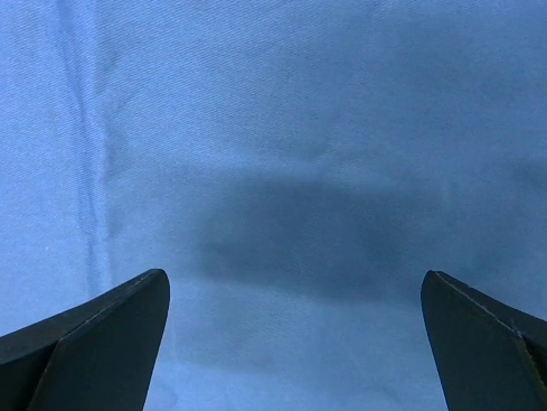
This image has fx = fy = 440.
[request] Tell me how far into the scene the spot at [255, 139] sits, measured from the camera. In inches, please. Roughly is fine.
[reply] Looks like 6 inches.
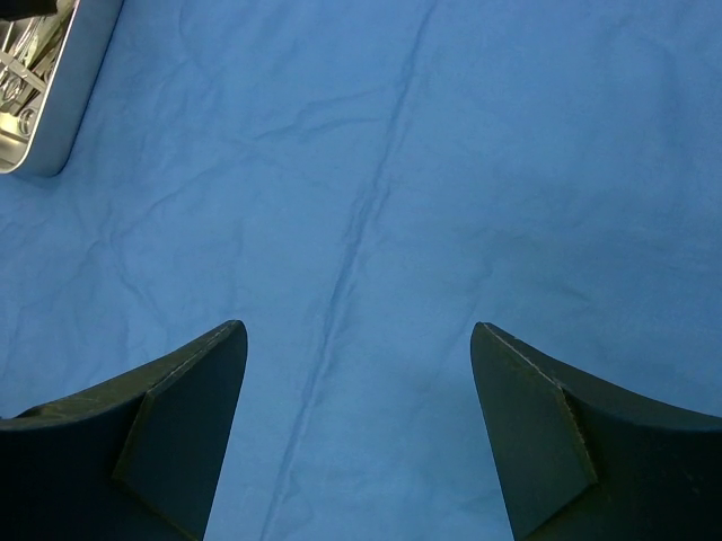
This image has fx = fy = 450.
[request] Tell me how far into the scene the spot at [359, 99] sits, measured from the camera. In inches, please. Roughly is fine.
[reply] Looks like 14 inches.
